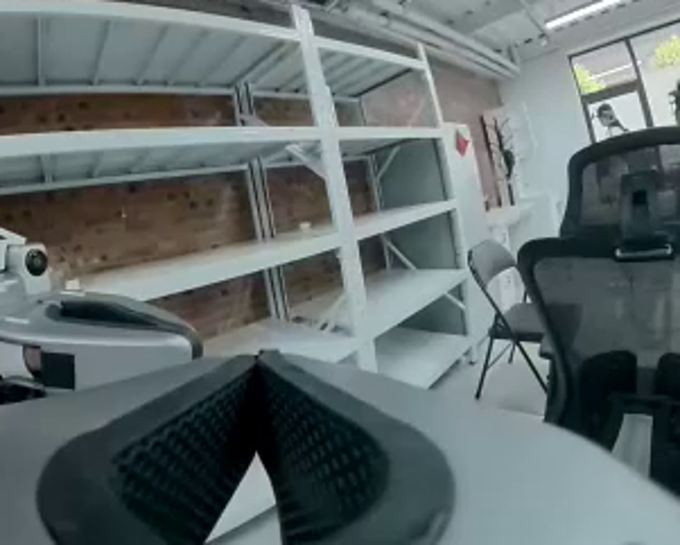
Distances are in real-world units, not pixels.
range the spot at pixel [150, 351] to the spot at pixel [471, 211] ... 7.4 ft
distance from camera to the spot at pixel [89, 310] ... 0.6 ft
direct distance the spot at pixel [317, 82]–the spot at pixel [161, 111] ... 2.5 ft
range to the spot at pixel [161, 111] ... 4.4 ft
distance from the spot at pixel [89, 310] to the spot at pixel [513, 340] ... 5.7 ft
